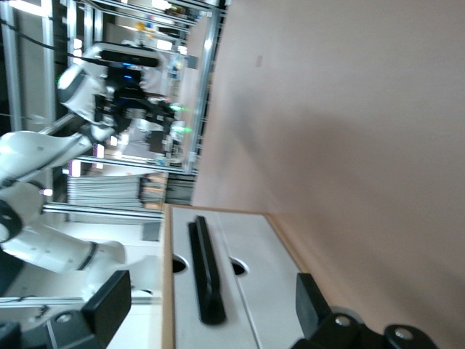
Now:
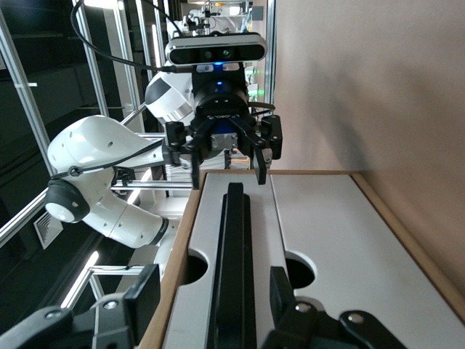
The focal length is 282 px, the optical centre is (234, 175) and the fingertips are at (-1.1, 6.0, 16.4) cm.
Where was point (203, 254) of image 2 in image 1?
[182, 258]
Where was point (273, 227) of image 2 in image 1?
[221, 245]
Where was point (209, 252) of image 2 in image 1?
[186, 257]
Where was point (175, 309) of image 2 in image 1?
[175, 284]
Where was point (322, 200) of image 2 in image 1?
[248, 230]
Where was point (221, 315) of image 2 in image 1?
[211, 281]
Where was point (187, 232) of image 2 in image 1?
[169, 245]
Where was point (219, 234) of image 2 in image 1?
[191, 247]
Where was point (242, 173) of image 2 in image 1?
[196, 209]
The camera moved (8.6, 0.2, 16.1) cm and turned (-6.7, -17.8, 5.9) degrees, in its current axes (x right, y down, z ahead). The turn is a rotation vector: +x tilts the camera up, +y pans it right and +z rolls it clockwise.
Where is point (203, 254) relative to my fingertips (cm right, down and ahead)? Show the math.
In image 1: (182, 258)
Lens distortion: small
With the camera's turn undone = (182, 258) rotated by (6.7, 17.8, -5.9) degrees = (277, 223)
Disparity in x = 277 − 203 = 74 px
Pixels from centre = 277 − 234 = 43 px
Depth = (focal length × move right − pixels from centre × move ahead) ÷ disparity = (282 × 8.6 − 43 × 16.1) ÷ 74 = (2425.2 − 692.3) ÷ 74 = 1732.9 ÷ 74 = 23.4 cm
Right of the camera = (x − centre x) × depth ÷ focal length = (203 − 234) × 23.4 ÷ 282 = -2.6 cm
Down from the camera = (y − centre y) × depth ÷ focal length = (254 − 175) × 23.4 ÷ 282 = 6.6 cm
Offset = (right, down, depth) − fingertips = (-2.6, 6.6, 23.4) − (-1.1, 6.0, 16.4) = (-1.5, 0.6, 7.0) cm
Would closing now pinch that exact spot? no
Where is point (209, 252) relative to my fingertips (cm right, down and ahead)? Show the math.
In image 1: (186, 257)
Lens distortion: small
With the camera's turn undone = (186, 257) rotated by (6.7, 17.8, -5.9) degrees = (281, 222)
Disparity in x = 281 − 209 = 72 px
Pixels from centre = 281 − 234 = 47 px
Depth = (focal length × move right − pixels from centre × move ahead) ÷ disparity = (282 × 8.6 − 47 × 16.1) ÷ 72 = (2425.2 − 756.7) ÷ 72 = 1668.5 ÷ 72 = 23.2 cm
Right of the camera = (x − centre x) × depth ÷ focal length = (209 − 234) × 23.2 ÷ 282 = -2.1 cm
Down from the camera = (y − centre y) × depth ÷ focal length = (252 − 175) × 23.2 ÷ 282 = 6.3 cm
Offset = (right, down, depth) − fingertips = (-2.1, 6.3, 23.2) − (-1.1, 6.0, 16.4) = (-1.0, 0.3, 6.8) cm
Would closing now pinch that exact spot? no
